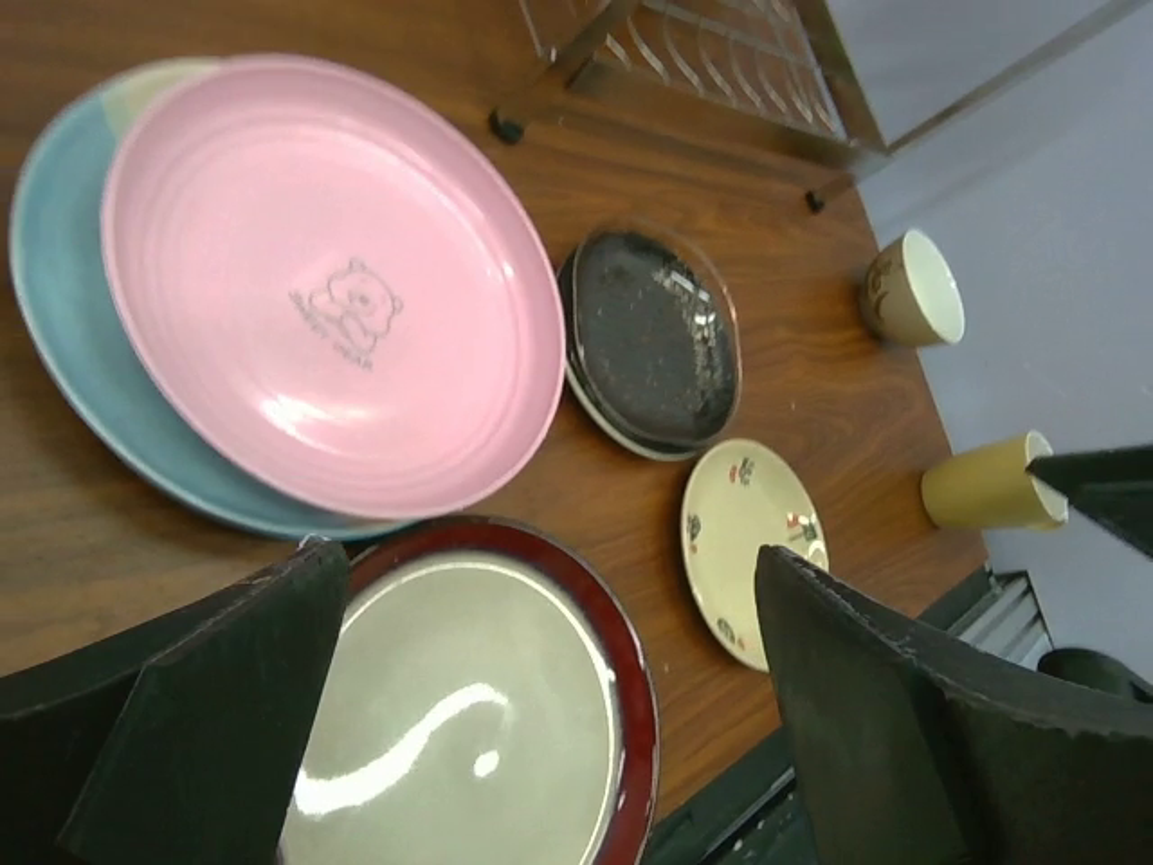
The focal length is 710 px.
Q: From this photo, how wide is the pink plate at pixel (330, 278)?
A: about 19.1cm
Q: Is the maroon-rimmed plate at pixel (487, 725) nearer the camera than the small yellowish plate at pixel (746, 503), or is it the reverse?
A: the maroon-rimmed plate
